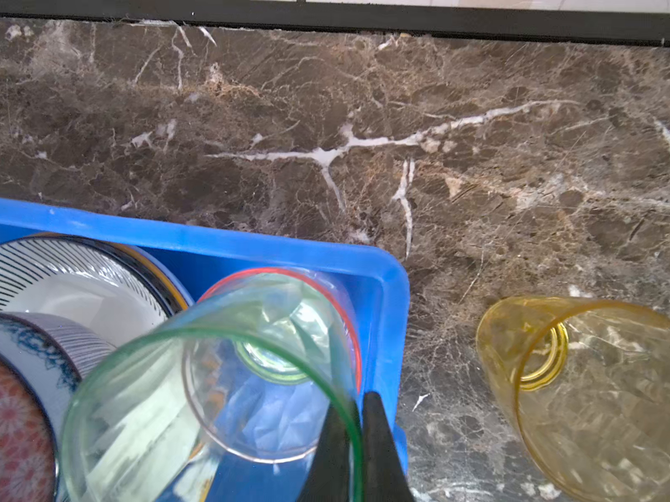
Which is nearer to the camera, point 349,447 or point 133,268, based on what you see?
point 349,447

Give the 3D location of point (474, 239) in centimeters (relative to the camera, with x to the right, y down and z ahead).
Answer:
(10.7, -0.8, 20.8)

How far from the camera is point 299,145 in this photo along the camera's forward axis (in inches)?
9.12

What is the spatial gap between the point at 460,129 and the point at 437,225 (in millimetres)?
72

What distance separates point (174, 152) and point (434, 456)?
0.312m

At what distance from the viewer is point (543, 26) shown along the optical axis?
20.7cm

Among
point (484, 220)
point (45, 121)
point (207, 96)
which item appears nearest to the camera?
point (484, 220)

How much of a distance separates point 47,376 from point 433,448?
23.8 cm

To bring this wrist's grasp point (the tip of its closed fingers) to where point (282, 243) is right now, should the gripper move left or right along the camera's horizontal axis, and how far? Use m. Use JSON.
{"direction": "left", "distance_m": 0.030}

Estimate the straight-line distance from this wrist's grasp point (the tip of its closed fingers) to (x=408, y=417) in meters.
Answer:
0.150

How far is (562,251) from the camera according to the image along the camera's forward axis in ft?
0.644

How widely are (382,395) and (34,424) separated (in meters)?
0.153

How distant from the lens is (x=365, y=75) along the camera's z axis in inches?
8.77

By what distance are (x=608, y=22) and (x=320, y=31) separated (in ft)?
0.741

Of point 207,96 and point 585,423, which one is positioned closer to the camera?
point 585,423

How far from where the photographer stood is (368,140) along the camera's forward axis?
222mm

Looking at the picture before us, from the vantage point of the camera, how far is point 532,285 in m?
0.200

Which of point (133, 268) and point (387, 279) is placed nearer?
point (387, 279)

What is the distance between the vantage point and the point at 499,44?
0.205 meters

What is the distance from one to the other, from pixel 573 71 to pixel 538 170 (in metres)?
0.073

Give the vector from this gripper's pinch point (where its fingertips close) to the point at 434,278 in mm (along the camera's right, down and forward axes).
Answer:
(71, -29, 118)

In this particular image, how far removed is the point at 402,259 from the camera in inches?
8.56

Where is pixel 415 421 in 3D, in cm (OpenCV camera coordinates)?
(6.3, 12.3, 21.5)

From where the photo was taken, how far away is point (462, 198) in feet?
0.686

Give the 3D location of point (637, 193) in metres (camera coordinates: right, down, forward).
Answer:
(0.220, -0.039, 0.187)

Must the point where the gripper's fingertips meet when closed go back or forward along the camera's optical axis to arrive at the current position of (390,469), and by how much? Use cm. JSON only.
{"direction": "back", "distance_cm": 3.2}

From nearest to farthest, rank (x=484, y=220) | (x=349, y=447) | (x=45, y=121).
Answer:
1. (x=349, y=447)
2. (x=484, y=220)
3. (x=45, y=121)
